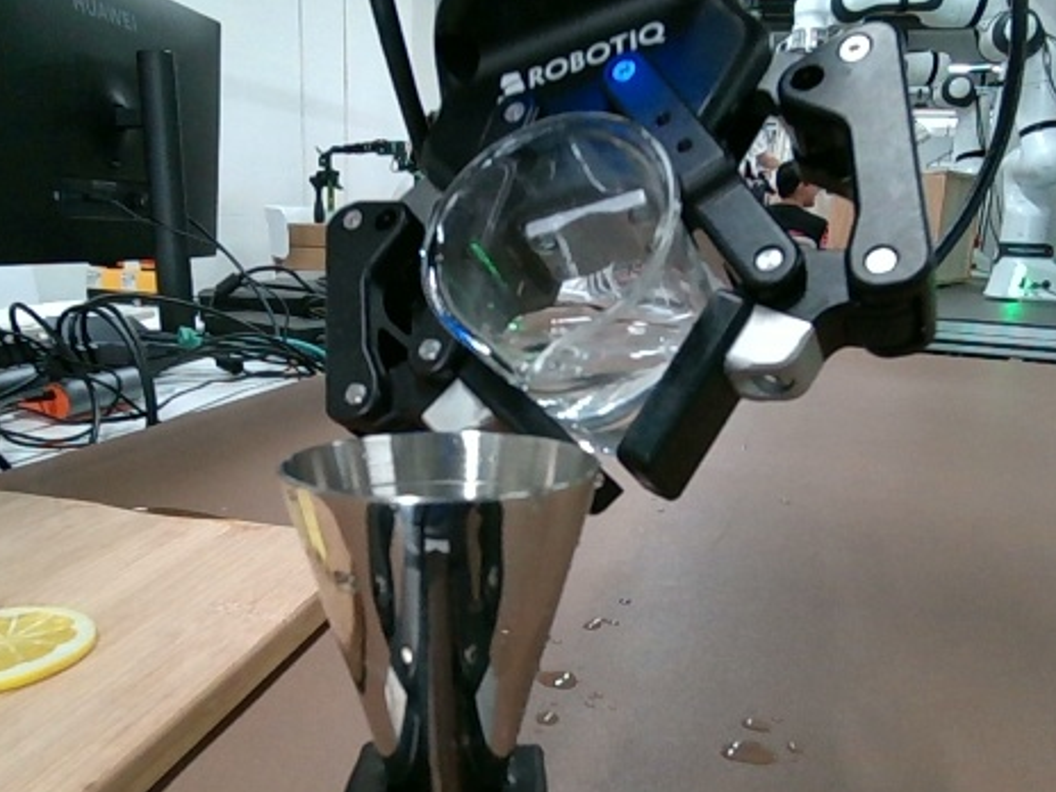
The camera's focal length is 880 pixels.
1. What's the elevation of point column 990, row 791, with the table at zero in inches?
0 inches
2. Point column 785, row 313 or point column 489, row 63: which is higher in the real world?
point column 489, row 63
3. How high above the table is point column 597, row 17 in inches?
9 inches
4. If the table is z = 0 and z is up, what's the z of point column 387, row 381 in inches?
5 inches
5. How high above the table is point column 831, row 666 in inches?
0 inches
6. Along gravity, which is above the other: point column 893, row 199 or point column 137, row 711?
point column 893, row 199
